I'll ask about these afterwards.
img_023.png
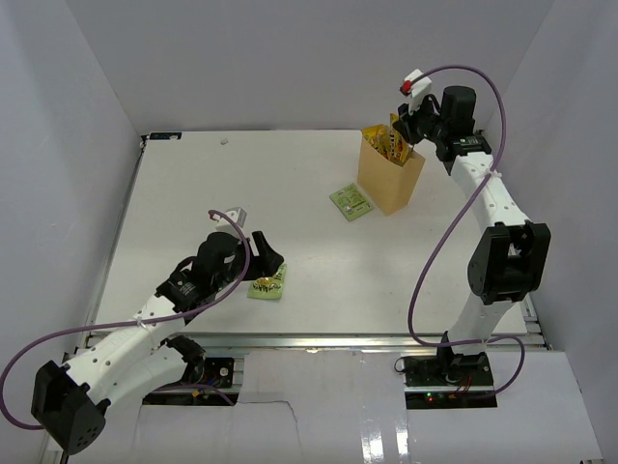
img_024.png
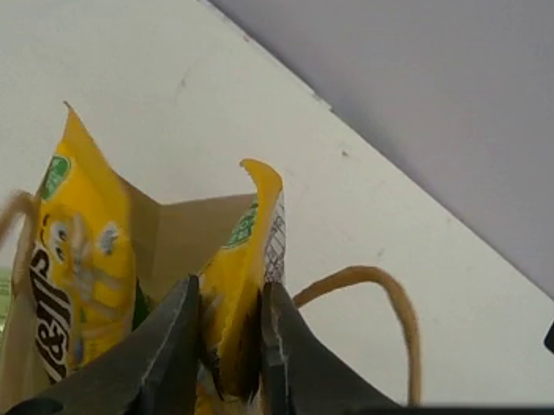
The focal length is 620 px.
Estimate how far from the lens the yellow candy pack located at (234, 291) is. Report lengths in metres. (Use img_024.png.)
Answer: approximately 0.131 metres
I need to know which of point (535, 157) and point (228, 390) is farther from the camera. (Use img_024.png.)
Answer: point (535, 157)
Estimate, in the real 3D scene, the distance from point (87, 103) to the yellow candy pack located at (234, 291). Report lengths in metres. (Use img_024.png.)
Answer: approximately 0.346 metres
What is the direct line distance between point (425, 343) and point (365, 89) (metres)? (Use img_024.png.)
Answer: approximately 0.194 metres
